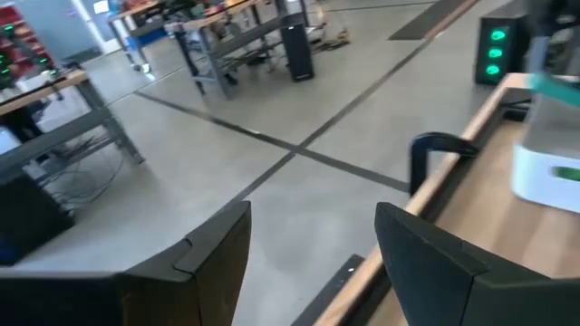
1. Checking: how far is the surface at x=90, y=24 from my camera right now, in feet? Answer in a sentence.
The depth is 17 ft.
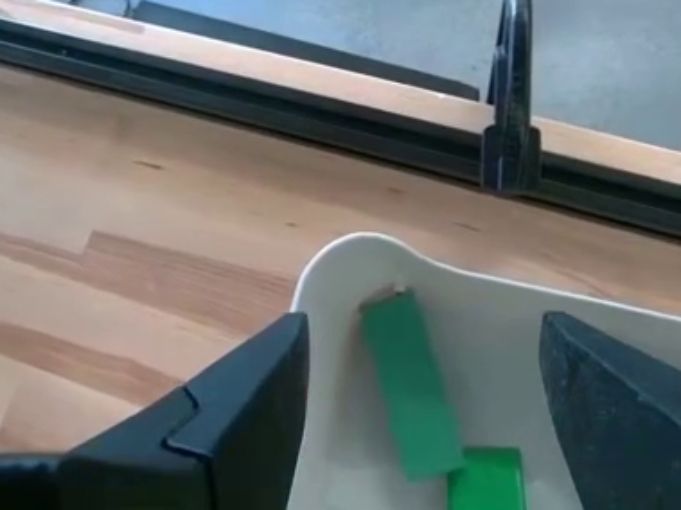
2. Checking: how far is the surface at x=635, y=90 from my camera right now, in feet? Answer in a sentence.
The depth is 4 ft.
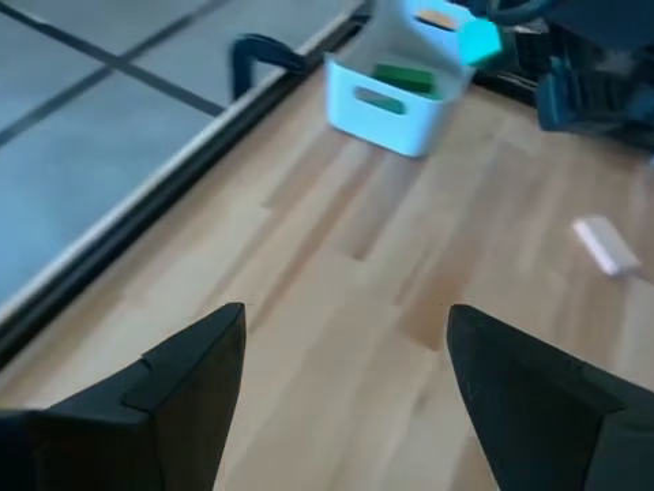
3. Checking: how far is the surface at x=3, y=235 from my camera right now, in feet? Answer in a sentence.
The depth is 5 ft.
